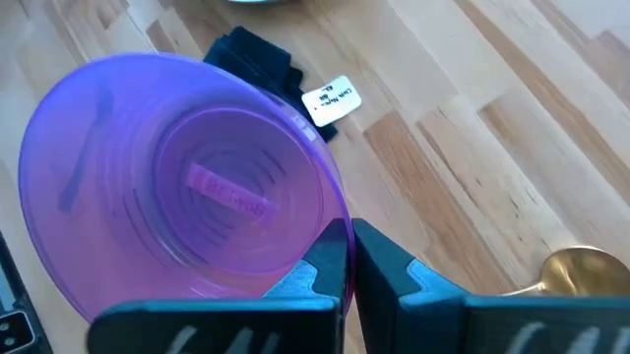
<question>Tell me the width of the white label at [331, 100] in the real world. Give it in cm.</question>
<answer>Probably around 4 cm.</answer>
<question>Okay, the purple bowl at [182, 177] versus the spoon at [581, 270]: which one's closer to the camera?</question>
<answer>the purple bowl</answer>
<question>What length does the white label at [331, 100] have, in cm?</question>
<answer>Roughly 5 cm.</answer>
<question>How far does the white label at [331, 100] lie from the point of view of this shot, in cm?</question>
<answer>That's 31 cm.</answer>
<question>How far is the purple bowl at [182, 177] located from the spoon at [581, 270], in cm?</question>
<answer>Looks like 30 cm.</answer>
